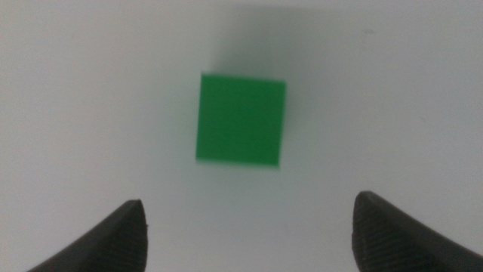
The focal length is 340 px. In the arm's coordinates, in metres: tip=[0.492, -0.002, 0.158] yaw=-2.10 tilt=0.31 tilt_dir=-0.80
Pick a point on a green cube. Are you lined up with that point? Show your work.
Green cube: at (241, 120)
Going straight down, the gripper lands at: (232, 166)
Offset right in the picture ≈ 0.003 m
Offset up in the picture ≈ 0.036 m
Picture right, in the arm's axes = (cos(yaw), sin(yaw)) = (cos(-2.10), sin(-2.10)) = (-0.505, -0.863)
Picture up, in the arm's axes = (-sin(yaw), cos(yaw)) = (0.863, -0.505)
Move = offset right × picture right + offset up × picture up = 0.003 × (-0.505, -0.863) + 0.036 × (0.863, -0.505) = (0.030, -0.021) m
Goal = tip + move = (0.492, -0.002) + (0.030, -0.021) = (0.522, -0.023) m
Distance to move = √(0.030² + (-0.021)²) = 0.037 m
Lined up (within 0.02 m)? 0.037 ≥ 0.02, so no
